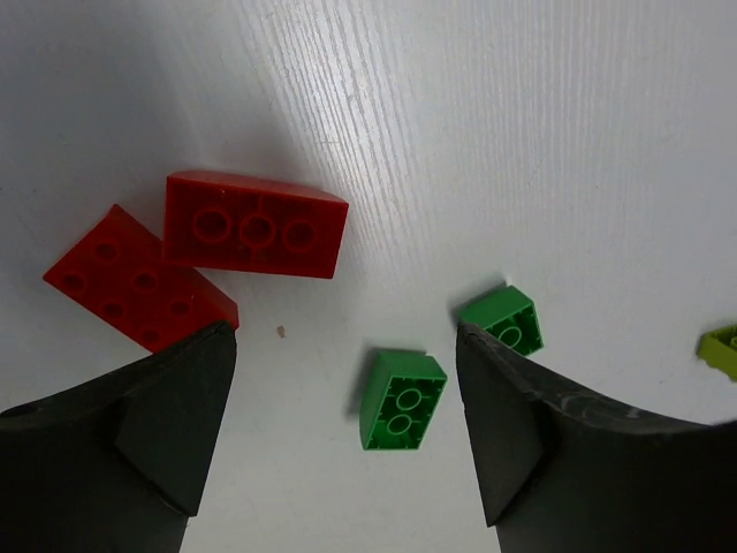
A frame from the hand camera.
Query: Is the green lego at pixel (402, 398) less than 50 cm out from the lens?
Result: Yes
Query: Is the spot at (118, 217) less than 30 cm out from the lens?
Result: Yes
Query: Is the spot at (358, 334) less than 10 cm out from the lens?
Result: No
Query: Is the spot at (124, 501) less than 5 cm out from the lens?
Result: No
Query: Is the spot at (656, 328) less than 58 cm out from the lens?
Result: Yes
Query: Is the spot at (422, 27) less than 8 cm out from the lens?
Result: No
